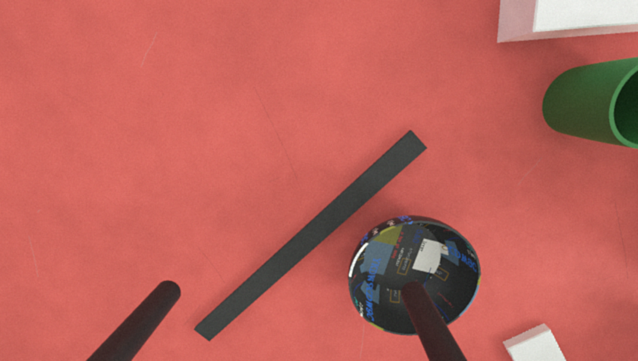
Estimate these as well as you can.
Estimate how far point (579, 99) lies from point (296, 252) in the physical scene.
195 millimetres
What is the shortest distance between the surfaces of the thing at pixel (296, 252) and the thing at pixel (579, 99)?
77 millimetres
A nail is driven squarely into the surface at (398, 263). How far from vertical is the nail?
0 degrees
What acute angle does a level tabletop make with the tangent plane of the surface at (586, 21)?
0 degrees
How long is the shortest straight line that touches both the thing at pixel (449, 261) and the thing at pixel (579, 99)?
88 millimetres
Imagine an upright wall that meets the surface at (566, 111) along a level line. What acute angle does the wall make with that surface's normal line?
88 degrees
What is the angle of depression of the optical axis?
74 degrees
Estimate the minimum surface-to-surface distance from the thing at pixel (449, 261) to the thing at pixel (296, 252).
17 millimetres
